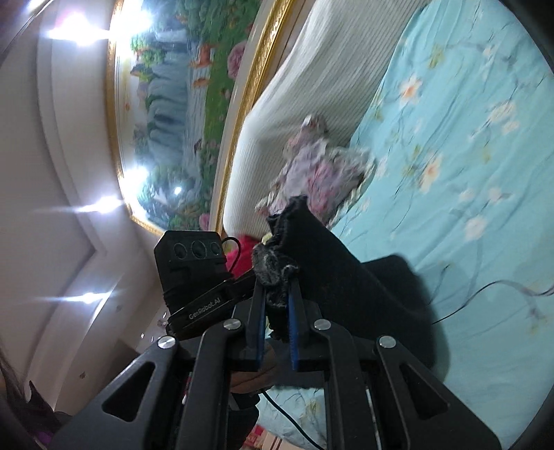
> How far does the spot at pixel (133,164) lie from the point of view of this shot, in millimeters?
1290 mm
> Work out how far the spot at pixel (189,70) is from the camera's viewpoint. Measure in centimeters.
72.7 cm
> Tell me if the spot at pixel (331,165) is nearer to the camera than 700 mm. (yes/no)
yes
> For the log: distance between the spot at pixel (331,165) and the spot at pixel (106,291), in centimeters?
259.2 cm
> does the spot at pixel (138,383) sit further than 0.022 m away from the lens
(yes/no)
yes
